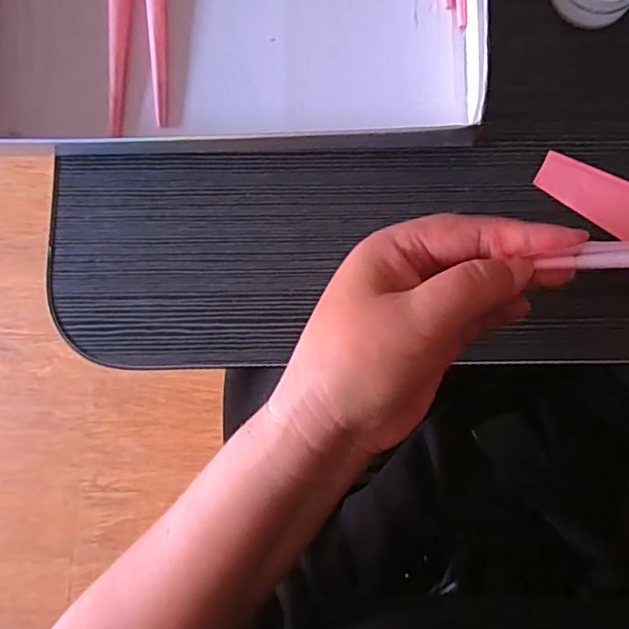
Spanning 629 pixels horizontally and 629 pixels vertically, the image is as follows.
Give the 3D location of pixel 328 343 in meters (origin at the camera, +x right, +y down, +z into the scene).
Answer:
(0.007, 0.010, 0.223)

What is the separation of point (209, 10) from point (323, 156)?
11.4 cm

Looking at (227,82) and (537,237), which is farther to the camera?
(227,82)

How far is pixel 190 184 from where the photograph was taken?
34.1cm

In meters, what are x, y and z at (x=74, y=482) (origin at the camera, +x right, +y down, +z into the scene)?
(-0.335, 0.232, 0.930)

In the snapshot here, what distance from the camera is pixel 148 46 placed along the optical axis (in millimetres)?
335

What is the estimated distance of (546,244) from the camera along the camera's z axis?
0.23 metres

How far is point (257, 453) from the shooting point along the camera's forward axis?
23.5cm

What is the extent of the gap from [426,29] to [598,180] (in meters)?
0.14

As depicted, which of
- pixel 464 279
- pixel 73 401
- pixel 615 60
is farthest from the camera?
pixel 73 401

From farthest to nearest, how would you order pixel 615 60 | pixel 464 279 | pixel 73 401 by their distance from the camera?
pixel 73 401, pixel 615 60, pixel 464 279

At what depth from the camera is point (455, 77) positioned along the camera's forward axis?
1.013 ft

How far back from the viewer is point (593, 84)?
11.84 inches

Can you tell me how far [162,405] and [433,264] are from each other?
0.74 m

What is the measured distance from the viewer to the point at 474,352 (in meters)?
0.32

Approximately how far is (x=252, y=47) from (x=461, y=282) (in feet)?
0.69

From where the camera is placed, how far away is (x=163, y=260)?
0.34 meters

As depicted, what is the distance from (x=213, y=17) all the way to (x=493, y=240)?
0.23 metres

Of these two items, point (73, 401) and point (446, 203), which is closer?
point (446, 203)

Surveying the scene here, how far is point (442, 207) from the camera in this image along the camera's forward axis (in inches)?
12.49

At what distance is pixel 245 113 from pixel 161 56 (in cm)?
6.1

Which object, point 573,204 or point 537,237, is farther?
point 573,204

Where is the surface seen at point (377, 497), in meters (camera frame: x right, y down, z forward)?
(0.041, 0.105, 0.347)
